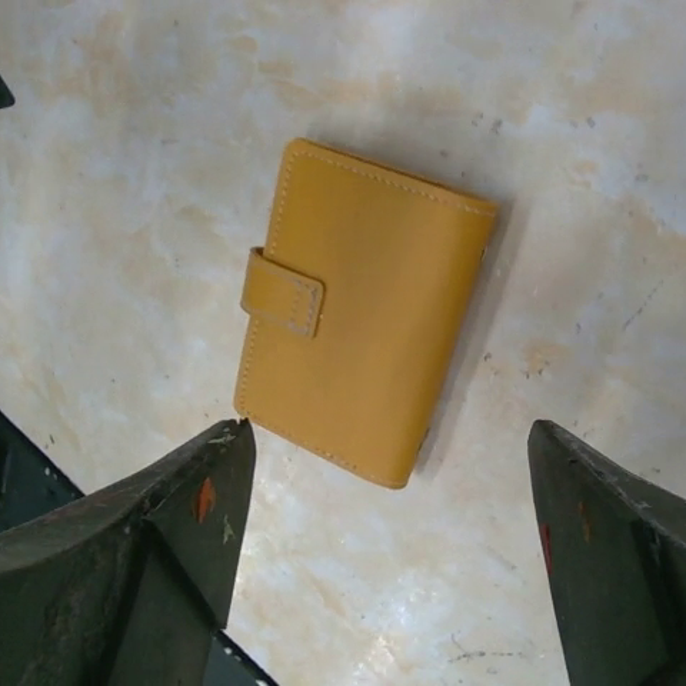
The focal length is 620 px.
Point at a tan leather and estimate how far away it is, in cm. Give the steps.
Pixel: (359, 285)
Opposite edges: (304, 447), (395, 170)
Apparent size = √((395 − 304)² + (447 − 170)²) = 292 px
Actual size ≈ 10.3 cm
Distance from the camera = focal length × actual size / apparent size = 620 × 10.3 / 292 = 21.9 cm
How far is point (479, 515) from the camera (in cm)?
22.1
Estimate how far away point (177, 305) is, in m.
0.27
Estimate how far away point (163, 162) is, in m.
0.26
